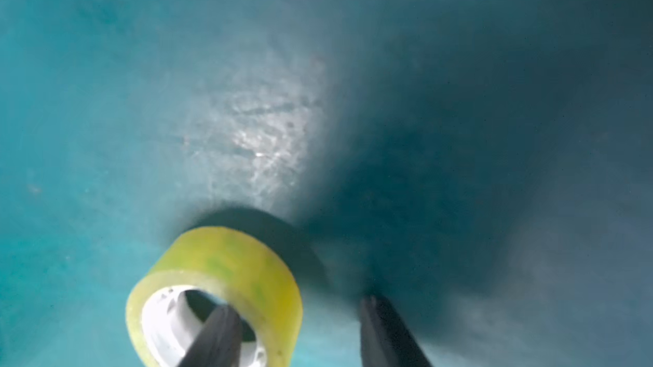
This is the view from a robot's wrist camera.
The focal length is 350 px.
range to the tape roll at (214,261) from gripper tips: 3.1 centimeters
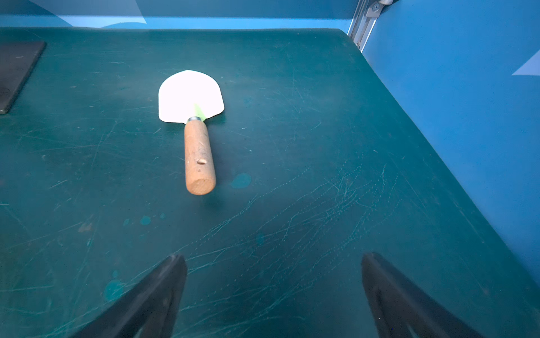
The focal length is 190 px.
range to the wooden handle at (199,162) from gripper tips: 11.3 centimeters
